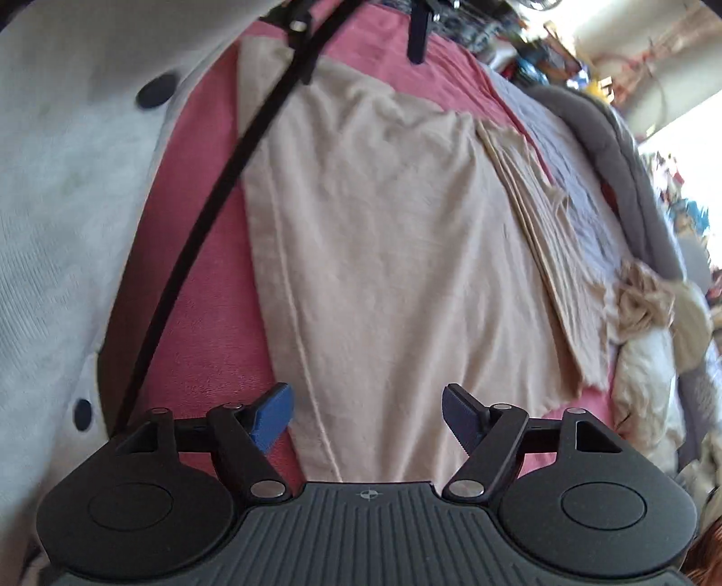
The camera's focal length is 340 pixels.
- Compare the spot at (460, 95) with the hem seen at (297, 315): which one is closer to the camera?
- The hem seen at (297, 315).
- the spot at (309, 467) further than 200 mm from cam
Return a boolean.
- False
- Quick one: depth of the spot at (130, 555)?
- 3 cm.
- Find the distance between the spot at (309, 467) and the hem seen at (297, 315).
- 7 cm.
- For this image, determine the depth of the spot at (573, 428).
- 7 cm.
